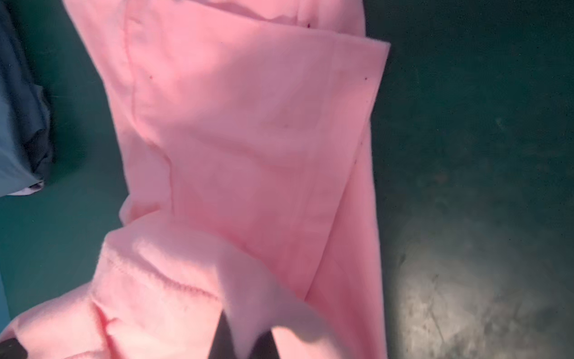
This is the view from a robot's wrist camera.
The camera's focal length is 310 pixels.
is pixel <459, 72> behind pixel <368, 291> depth-wise
=> no
how much further back is pixel <56, 110> compared to pixel <477, 49>
I need it in meters. Digits only.
=> 0.150
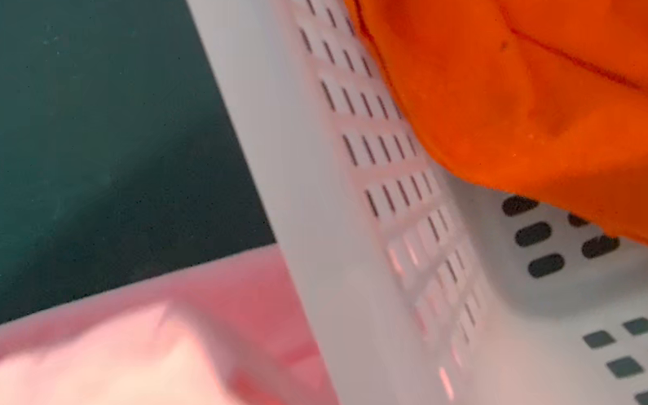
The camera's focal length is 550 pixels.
is pixel <414, 90> behind pixel <128, 41> depth-wise
=> no
how much further back is pixel <115, 268> compared to pixel <494, 22>
I need it in meters. Digits only.
=> 0.047
